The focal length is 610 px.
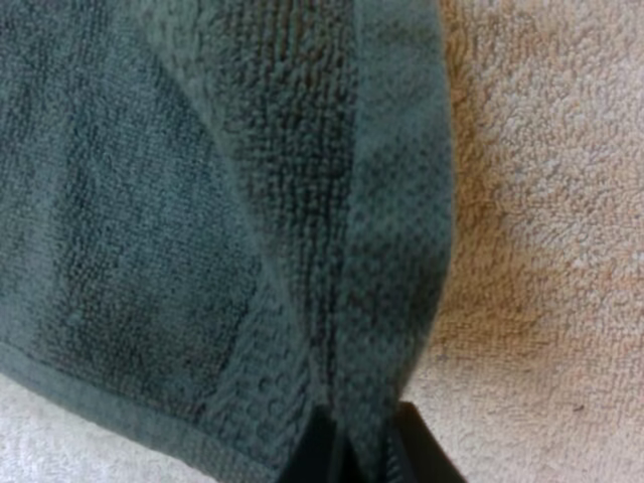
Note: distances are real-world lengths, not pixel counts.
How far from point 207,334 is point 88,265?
0.037 meters

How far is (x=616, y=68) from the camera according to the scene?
188mm

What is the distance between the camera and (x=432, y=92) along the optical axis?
146 mm

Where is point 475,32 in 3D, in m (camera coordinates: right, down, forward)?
(0.043, -0.065, 0.183)

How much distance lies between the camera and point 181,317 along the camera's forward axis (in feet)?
0.536

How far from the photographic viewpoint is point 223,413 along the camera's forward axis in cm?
15.7

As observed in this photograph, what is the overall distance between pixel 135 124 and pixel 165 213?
24 millimetres

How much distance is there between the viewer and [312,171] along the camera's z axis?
0.410 feet

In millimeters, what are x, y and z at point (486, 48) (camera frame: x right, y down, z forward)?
(47, -60, 184)

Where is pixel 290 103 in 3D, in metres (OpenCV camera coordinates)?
(-0.008, -0.031, 0.130)

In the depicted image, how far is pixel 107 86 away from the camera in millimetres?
156

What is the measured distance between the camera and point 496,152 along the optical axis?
7.61 inches

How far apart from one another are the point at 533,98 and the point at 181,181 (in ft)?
0.358

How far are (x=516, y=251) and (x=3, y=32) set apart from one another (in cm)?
16.0

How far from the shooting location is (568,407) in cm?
22.2

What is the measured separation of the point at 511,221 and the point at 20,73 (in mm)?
148

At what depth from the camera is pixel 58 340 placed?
166 millimetres

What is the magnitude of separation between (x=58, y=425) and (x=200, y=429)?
0.066 m
